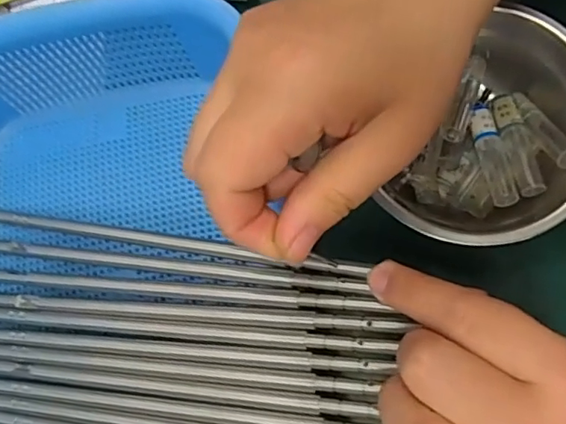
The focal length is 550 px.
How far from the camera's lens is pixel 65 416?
28.6cm

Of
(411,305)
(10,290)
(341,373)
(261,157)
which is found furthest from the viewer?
(10,290)

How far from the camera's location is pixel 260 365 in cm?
23.6

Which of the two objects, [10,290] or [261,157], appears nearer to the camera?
[261,157]

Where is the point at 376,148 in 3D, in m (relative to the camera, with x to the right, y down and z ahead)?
(0.030, -0.020, 0.172)

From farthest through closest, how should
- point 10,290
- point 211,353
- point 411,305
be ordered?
1. point 10,290
2. point 211,353
3. point 411,305

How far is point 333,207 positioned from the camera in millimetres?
180

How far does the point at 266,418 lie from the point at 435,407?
87 millimetres

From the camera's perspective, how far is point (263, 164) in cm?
16.3

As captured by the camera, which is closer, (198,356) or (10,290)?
(198,356)

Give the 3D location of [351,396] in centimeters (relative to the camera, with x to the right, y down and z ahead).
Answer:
(2.7, 7.1, 21.5)

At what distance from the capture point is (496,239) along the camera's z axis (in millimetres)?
258

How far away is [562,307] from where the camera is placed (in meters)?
0.293

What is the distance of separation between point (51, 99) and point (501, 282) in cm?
29.1

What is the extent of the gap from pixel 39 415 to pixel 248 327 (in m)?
0.132

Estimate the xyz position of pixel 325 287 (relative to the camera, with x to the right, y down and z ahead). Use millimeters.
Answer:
(18, 31, 227)

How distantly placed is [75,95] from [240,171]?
0.225 meters

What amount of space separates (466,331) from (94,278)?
194 mm

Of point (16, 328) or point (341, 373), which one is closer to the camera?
point (341, 373)

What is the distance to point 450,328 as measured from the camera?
177 mm

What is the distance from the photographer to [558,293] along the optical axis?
0.296 m

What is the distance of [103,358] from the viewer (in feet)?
0.917
